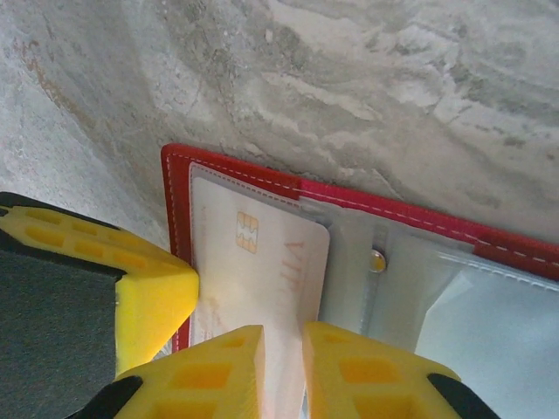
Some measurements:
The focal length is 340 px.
the camera and point (x=386, y=363) less than 20 cm apart? Write 1 for yes and 0 for no.
=> 1
In this picture, how far from the camera is point (x=448, y=223)?
=> 7.3 cm
How far into the scene is point (x=128, y=44), counting from the camera?
=> 11.8 cm
depth from camera for point (x=440, y=15)
=> 6.4 cm
If I'm looking through this camera, how far away is point (x=436, y=286)?
=> 7.6 cm
